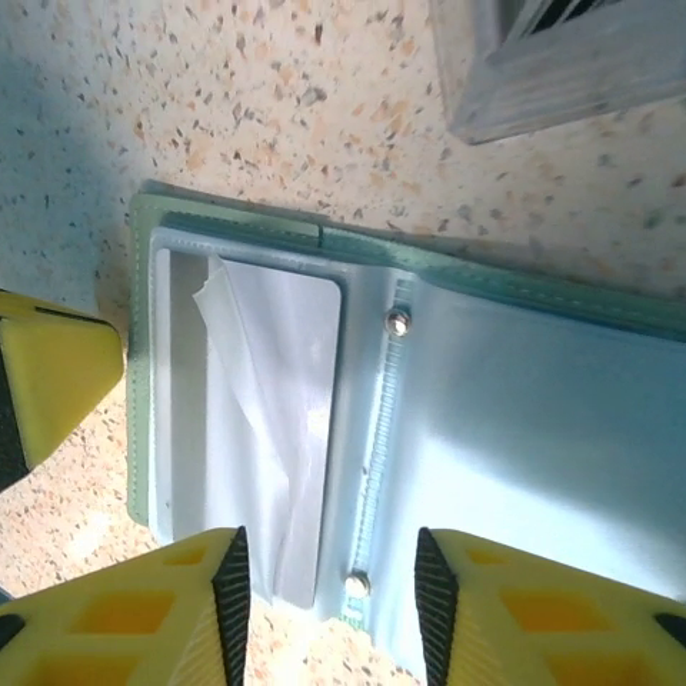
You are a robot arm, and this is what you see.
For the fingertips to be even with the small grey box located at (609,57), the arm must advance 3.6 cm.
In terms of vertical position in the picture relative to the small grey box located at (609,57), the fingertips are further down.
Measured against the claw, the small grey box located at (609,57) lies right.
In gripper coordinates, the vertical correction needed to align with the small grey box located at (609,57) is 7.5 cm up.
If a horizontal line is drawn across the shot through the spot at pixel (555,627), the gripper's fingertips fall above it.
